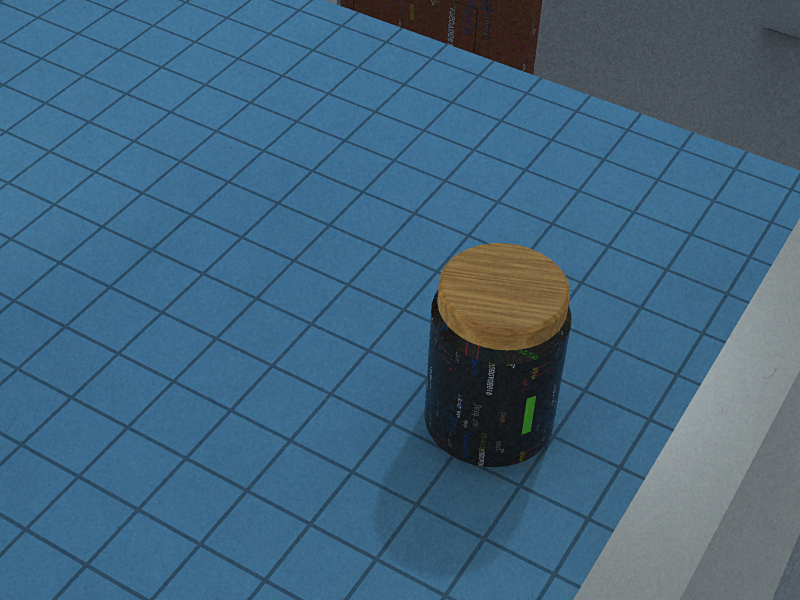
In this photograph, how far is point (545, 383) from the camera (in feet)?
2.17

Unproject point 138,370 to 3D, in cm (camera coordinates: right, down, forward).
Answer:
(-15.0, 4.0, 74.5)

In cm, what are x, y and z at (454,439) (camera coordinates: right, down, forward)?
(2.9, 7.4, 68.9)

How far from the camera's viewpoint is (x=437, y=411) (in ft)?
2.26

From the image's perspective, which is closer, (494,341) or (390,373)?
(494,341)

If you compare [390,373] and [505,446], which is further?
[390,373]

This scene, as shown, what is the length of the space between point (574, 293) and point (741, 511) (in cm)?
45.3

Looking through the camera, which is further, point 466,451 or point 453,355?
point 466,451

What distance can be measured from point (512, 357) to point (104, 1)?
0.55 m

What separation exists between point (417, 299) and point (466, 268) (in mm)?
139

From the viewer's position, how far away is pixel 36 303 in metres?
0.78

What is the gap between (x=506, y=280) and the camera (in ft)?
2.14

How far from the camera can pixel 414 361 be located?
0.76 meters

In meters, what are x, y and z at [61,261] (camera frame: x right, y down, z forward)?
(-0.211, -0.024, 0.808)

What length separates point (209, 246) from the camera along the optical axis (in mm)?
822

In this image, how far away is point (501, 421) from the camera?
669mm

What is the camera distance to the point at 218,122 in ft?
3.00

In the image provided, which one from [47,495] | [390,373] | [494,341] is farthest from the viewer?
[390,373]

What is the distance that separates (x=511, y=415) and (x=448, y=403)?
3.4 centimetres

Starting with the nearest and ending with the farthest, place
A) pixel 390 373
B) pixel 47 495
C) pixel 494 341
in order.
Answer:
pixel 494 341, pixel 47 495, pixel 390 373

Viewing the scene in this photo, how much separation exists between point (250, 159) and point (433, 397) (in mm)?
275

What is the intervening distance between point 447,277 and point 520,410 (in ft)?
0.26

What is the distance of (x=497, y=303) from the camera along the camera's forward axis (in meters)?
0.64
